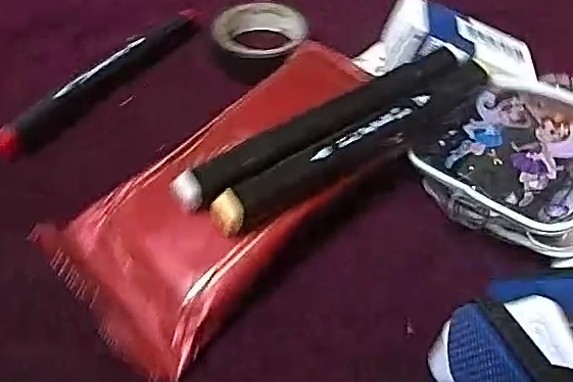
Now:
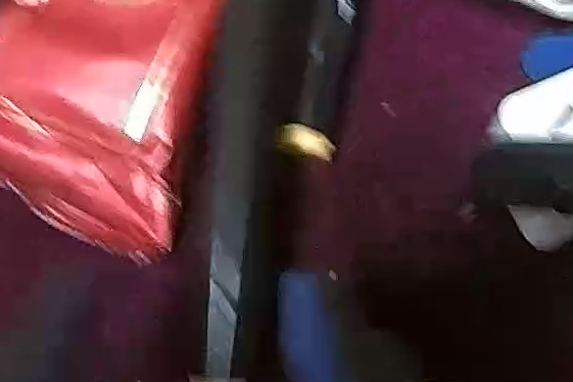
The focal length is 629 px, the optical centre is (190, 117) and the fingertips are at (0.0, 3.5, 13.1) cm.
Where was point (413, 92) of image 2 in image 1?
[426, 305]
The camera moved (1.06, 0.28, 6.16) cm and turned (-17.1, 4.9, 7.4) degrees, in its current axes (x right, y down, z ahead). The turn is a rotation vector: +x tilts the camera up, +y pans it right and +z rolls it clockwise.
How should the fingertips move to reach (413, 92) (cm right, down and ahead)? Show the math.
Same point in image 1: (426, 305)
Lens distortion: too large to triangulate
Estimated depth: about 18.8 cm
Right of the camera: about 7.0 cm
Down from the camera: about -0.8 cm
Offset = (right, down, depth) - fingertips = (7.0, -0.8, 18.8) - (0.0, 3.5, 13.1) = (7.0, -4.3, 5.7) cm
Would the fingertips close on that exact spot? no
